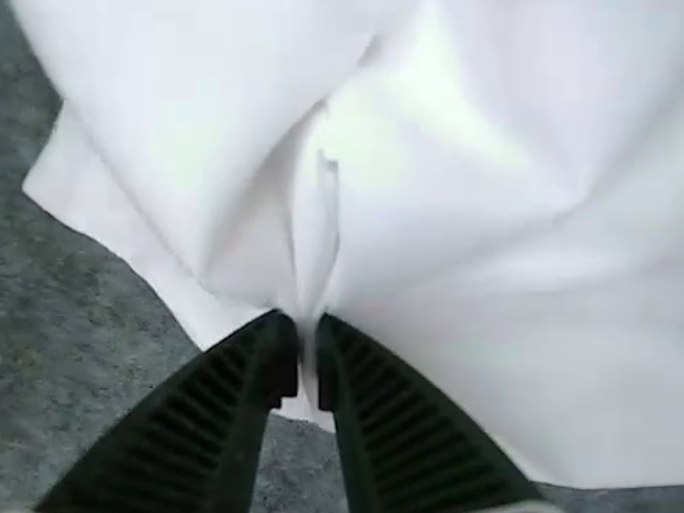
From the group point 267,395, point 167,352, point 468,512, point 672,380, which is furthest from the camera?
point 167,352

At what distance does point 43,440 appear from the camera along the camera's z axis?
22.4 centimetres

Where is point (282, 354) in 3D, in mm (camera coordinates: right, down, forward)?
(-12, 19, 124)

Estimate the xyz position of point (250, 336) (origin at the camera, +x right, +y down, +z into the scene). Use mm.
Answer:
(-18, 16, 124)

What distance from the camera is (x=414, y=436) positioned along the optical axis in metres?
0.098

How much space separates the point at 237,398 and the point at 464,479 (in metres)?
0.039

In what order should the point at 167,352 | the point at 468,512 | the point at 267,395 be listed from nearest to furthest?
the point at 468,512, the point at 267,395, the point at 167,352

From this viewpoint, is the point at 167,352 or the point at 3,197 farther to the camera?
the point at 167,352

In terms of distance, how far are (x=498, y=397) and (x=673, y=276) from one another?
0.056 meters

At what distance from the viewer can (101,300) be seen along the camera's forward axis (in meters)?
0.192

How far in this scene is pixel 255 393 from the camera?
11.1cm

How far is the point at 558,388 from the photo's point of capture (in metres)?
0.177

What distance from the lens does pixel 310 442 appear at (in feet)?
0.710

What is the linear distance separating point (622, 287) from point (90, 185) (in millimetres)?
142

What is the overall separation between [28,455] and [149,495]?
0.559ft

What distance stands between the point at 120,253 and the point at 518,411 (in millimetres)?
121

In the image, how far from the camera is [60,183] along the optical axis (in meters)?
0.172

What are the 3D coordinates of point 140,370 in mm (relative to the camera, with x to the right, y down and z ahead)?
(-65, 37, 205)

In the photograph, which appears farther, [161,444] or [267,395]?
[267,395]

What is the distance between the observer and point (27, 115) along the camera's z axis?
16.5 centimetres

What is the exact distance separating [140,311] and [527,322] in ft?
0.375

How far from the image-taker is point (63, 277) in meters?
0.188

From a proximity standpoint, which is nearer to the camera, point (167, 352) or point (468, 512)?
point (468, 512)
